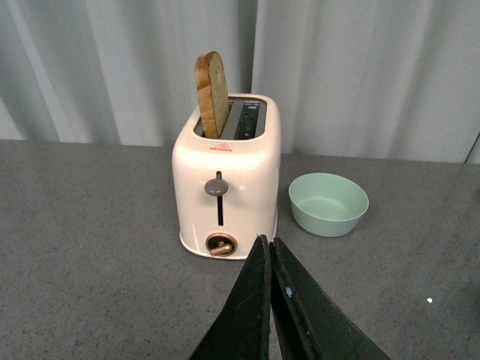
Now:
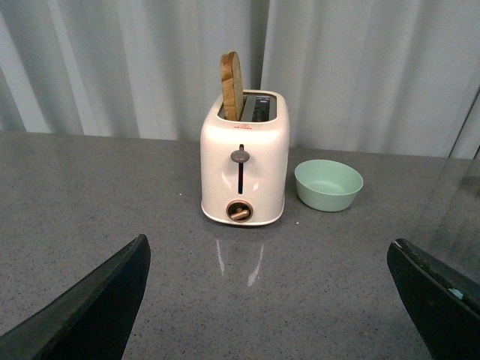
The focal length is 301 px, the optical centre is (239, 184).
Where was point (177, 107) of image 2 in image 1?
[159, 110]
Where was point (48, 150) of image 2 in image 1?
[18, 160]
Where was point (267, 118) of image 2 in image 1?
[253, 133]
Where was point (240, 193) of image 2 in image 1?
[220, 224]
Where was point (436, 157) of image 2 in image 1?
[451, 162]
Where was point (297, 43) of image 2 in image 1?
[292, 37]
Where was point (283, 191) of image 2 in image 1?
[273, 218]
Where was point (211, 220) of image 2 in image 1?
[191, 252]
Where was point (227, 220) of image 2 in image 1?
[208, 253]
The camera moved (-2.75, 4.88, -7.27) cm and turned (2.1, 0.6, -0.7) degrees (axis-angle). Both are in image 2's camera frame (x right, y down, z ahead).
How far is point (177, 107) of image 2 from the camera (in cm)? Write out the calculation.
In image 1: (159, 110)
Lens distortion: small
With the camera's turn undone = (159, 110) rotated by (-2.1, -0.6, 0.7) degrees = (157, 120)
Disparity in x = 157 - 177 = -20 px
Pixels from centre = 157 - 239 = -82 px
Depth = (focal length * move right - pixels from centre * move ahead) / disparity = (301 * (-2.75) - (-82) * (-7.27)) / (-20) = (-827.75 - 596.14) / (-20) = -1423.89 / (-20) = 71.2 cm
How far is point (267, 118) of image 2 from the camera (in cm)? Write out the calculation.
In image 1: (253, 133)
Lens distortion: small
With the camera's turn undone = (253, 133) rotated by (-2.1, -0.6, 0.7) degrees = (250, 144)
Disparity in y = 144 - 118 = 26 px
Pixels from centre = 144 - 184 = -40 px
Depth = (focal length * move down - pixels from centre * move ahead) / disparity = (301 * 4.88 - (-40) * (-7.27)) / 26 = (1468.88 - 290.8) / 26 = 1178.08 / 26 = 45.3 cm
